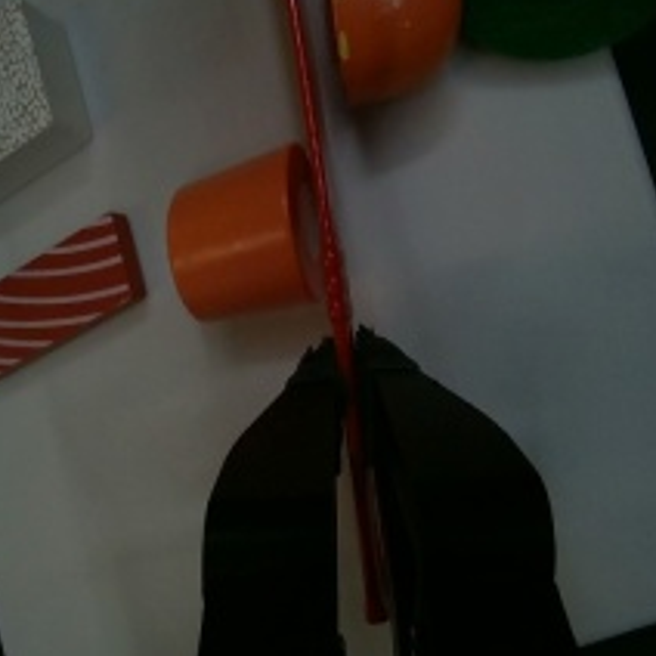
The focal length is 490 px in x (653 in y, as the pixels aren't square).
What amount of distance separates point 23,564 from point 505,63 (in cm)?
22.4

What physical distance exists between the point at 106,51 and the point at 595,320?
0.603 feet

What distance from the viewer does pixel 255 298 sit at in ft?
0.463

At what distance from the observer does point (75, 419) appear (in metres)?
0.185

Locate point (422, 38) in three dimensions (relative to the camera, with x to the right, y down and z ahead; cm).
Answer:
(2.6, -6.0, 13.1)

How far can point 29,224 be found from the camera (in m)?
0.187

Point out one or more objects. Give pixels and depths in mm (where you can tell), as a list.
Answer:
- knife (310, 106)
- carrot halves (242, 233): 135 mm

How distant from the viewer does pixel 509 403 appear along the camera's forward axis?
0.153 metres

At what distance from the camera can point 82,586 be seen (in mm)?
187

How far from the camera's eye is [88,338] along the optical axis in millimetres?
183

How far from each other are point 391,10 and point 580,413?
10.5 cm

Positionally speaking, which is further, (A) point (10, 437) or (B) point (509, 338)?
(A) point (10, 437)

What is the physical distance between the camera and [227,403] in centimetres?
17.2

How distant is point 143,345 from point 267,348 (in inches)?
1.88

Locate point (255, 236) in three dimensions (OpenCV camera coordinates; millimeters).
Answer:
(-20, -19, 134)

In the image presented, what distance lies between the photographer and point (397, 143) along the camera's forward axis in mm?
157

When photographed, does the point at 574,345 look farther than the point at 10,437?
No

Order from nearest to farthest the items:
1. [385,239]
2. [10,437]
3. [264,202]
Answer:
[264,202]
[385,239]
[10,437]
